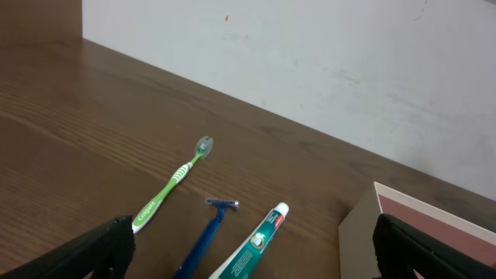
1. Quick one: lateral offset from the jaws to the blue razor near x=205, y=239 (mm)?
left: 47
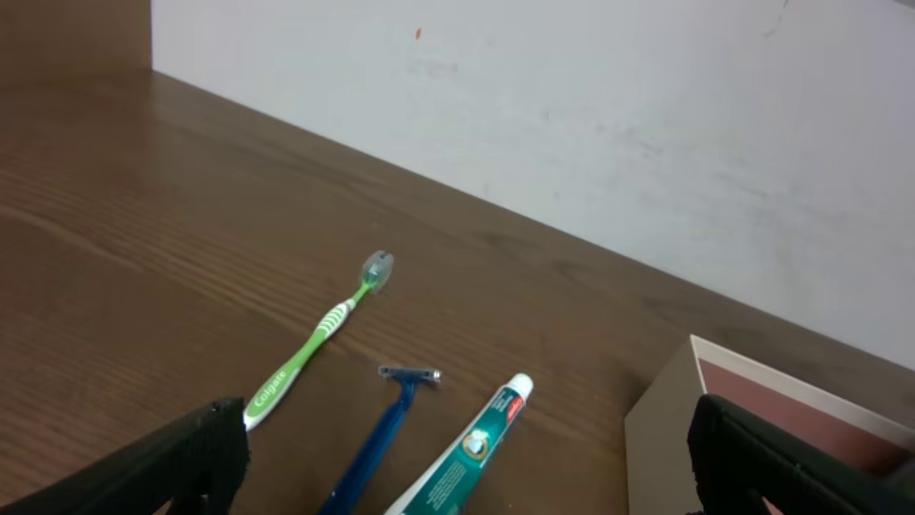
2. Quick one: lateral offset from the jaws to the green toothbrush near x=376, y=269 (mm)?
left: 71
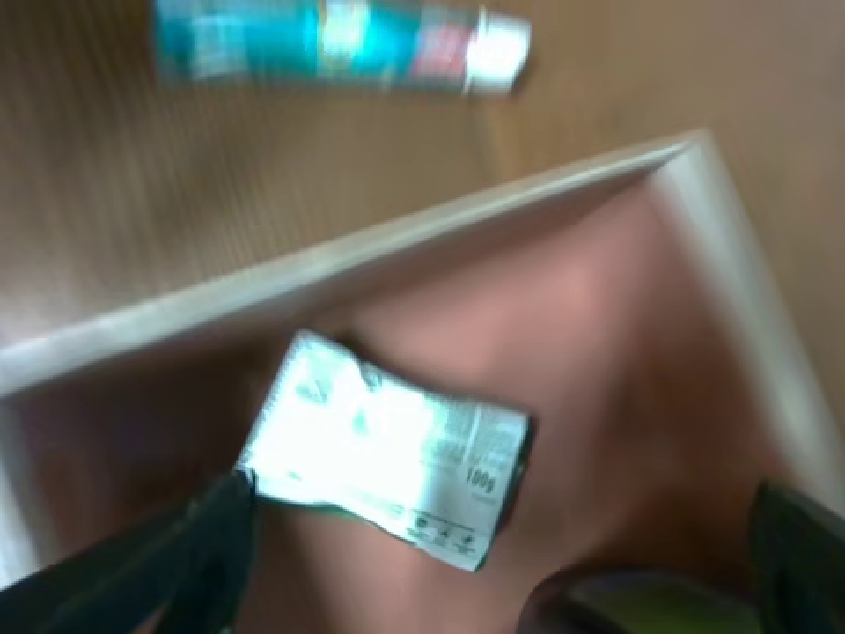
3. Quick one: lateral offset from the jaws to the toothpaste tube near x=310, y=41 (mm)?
left: 74
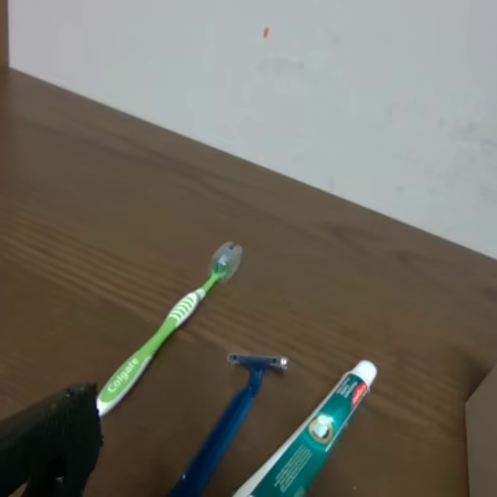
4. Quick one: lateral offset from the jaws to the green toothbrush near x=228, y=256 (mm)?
left: 69
